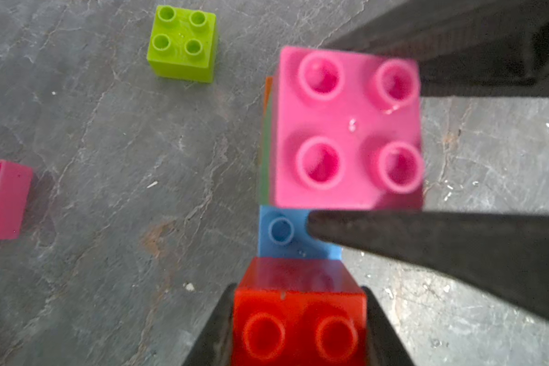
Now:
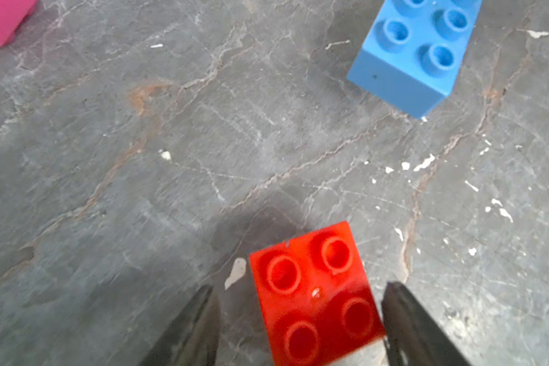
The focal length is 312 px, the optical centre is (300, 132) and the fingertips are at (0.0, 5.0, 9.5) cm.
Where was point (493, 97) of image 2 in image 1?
[450, 141]
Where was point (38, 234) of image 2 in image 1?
out of view
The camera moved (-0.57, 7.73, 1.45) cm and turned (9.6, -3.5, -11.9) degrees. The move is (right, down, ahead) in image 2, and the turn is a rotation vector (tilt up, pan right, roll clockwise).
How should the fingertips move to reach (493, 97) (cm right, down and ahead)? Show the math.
Match in image 1: (450, 141)
Lens distortion: small
Corrected for the turn = (450, 141) rotated by (-9.6, 3.5, 11.9) degrees = (468, 230)
Parallax in y = 230 − 97 = 133 px
Pixels from centre = 230 − 132 = 98 px
Depth = (focal length × move down − pixels from centre × move ahead) / parallax = (312 × 7.73 − 98 × 1.45) / 133 = (2411.76 − 142.1) / 133 = 2269.66 / 133 = 17.1 cm
Right of the camera = (x − centre x) × depth / focal length = (493 − 300) × 17.1 / 312 = 10.6 cm
Down from the camera = (y − centre y) × depth / focal length = (97 − 132) × 17.1 / 312 = -1.9 cm
From the fingertips = (right, down, depth) − fingertips = (10.6, -1.9, 17.1) − (0.0, 5.0, 9.5) = (10.6, -6.9, 7.6) cm
Would the fingertips close on that exact spot? no
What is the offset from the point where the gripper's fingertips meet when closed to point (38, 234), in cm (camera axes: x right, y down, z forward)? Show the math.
Match in image 1: out of view, so can't triangulate
Depth ≈ 11.5 cm
Right of the camera ≈ -9.7 cm
Down from the camera ≈ 3.5 cm
From the fingertips = (right, down, depth) − fingertips = (-9.7, 3.5, 11.5) − (0.0, 5.0, 9.5) = (-9.7, -1.5, 2.0) cm
Would the fingertips close on that exact spot? no
